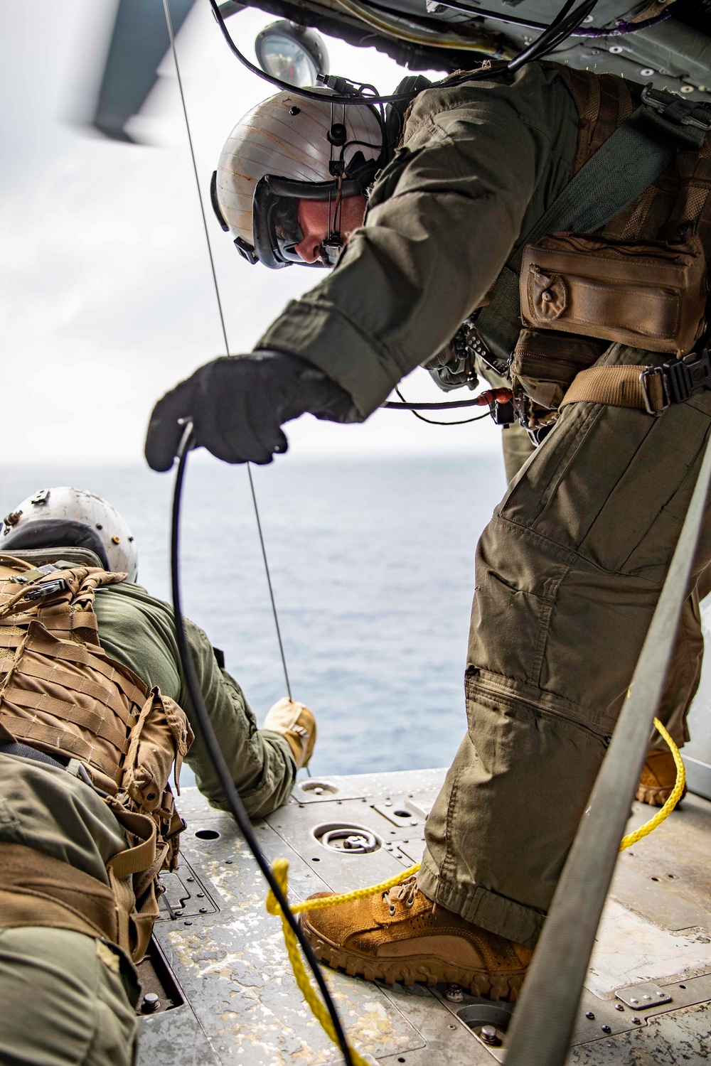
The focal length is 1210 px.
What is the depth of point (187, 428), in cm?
125.6
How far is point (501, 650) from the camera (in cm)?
148.3
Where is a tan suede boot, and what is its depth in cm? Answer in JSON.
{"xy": [414, 942], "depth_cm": 151.7}
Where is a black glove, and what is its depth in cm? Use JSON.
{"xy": [242, 407], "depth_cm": 123.6}
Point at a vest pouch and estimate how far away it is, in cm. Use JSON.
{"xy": [155, 752], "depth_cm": 151.1}
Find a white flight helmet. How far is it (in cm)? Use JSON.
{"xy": [293, 172], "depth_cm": 177.9}
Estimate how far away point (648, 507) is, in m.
1.471
